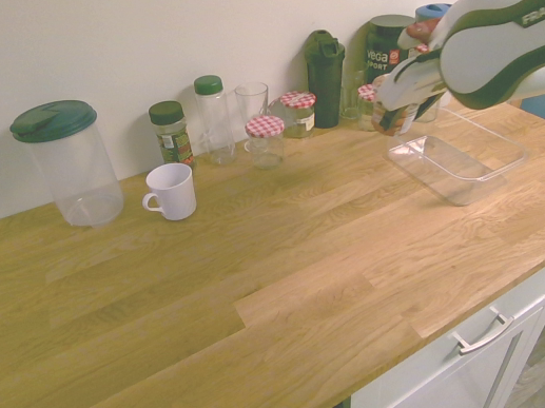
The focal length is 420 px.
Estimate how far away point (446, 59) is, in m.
0.438
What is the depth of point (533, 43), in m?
0.367
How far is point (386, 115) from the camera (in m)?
0.701
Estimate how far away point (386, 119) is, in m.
0.707
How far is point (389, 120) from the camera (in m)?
0.699
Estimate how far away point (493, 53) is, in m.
0.395
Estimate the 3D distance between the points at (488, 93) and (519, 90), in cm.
3.4
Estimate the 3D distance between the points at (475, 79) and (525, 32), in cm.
6.0
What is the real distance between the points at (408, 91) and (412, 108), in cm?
17.1
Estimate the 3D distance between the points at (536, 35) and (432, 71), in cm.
20.0
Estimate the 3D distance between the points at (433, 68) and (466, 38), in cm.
15.0
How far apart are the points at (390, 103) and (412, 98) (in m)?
0.042
